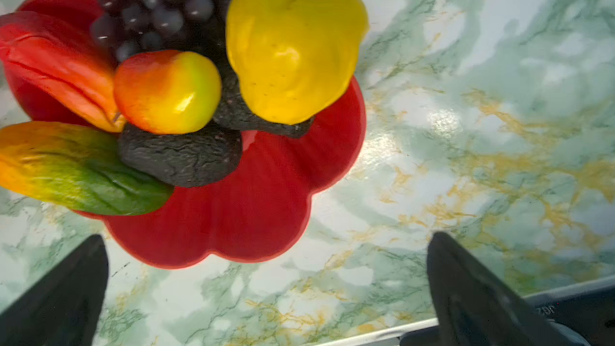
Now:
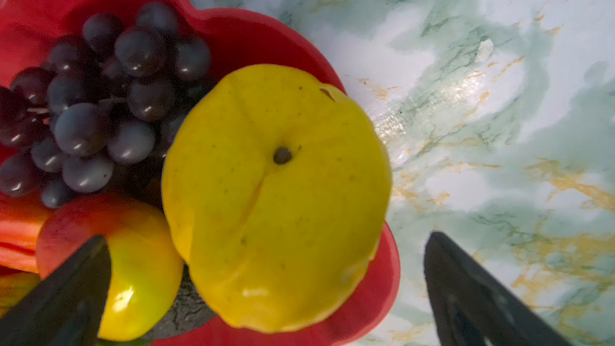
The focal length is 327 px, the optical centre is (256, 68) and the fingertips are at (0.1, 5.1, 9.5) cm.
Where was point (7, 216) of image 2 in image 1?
[87, 63]
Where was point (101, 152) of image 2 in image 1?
[180, 6]
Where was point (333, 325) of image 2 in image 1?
[311, 177]
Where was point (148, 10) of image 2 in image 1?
out of view
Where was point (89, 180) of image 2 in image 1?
[169, 24]
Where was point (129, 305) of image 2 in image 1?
[186, 108]
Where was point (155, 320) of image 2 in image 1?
[199, 125]
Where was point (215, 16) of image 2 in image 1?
out of view
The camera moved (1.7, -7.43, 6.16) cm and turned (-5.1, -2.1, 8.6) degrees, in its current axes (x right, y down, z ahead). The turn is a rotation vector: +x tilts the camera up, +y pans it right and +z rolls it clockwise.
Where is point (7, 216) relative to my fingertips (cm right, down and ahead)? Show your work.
In image 1: (87, 63)
Lens distortion: small
Corrected for the turn = (87, 63) rotated by (5.1, 2.1, -8.6) degrees = (101, 58)
Disparity in y = 58 − 216 = -158 px
Pixels from centre = 58 − 68 = -10 px
Depth = (focal length × move down − pixels from centre × move ahead) ÷ disparity = (327 × (-7.43) − (-10) × 6.16) ÷ (-158) = (-2429.61 − (-61.6)) ÷ (-158) = -2368.01 ÷ (-158) = 15.0 cm
Right of the camera ≈ -11.5 cm
Down from the camera ≈ 6.4 cm
Offset = (right, down, depth) − fingertips = (-11.5, 6.4, 15.0) − (0.1, 5.1, 9.5) = (-11.6, 1.3, 5.5) cm
Between the fingers? no
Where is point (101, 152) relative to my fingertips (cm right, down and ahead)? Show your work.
In image 1: (180, 6)
Lens distortion: small
Corrected for the turn = (180, 6) rotated by (5.1, 2.1, -8.6) degrees = (180, -13)
Disparity in y = -13 − 152 = -165 px
Pixels from centre = -13 − 68 = -81 px
Depth = (focal length × move down − pixels from centre × move ahead) ÷ disparity = (327 × (-7.43) − (-81) × 6.16) ÷ (-165) = (-2429.61 − (-498.96)) ÷ (-165) = -1930.65 ÷ (-165) = 11.7 cm
Right of the camera ≈ -5.6 cm
Down from the camera ≈ 2.8 cm
Offset = (right, down, depth) − fingertips = (-5.6, 2.8, 11.7) − (0.1, 5.1, 9.5) = (-5.7, -2.3, 2.2) cm
Between the fingers? no
